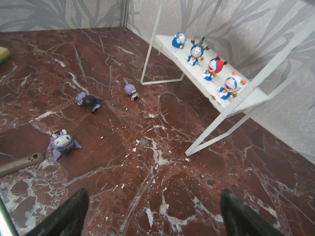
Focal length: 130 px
how far up or down should you move the gripper, in its own frame, to line up on the blue-headed figurine at (x=179, y=39) in millimeters?

up by 106

If you want to line up with the blue-headed figurine at (x=179, y=39), is it a left or a right move?

right

Moving forward 600mm along where it's aimed, does the hand stay short of the blue-headed figurine at (x=179, y=39)? (Y/N)

N.

The scoop handle at (x=9, y=165) sits on which side of the fingers, left or right?

left

fingertips to the scoop handle at (x=9, y=165), forward component along the approach axis only in millimeters?

113

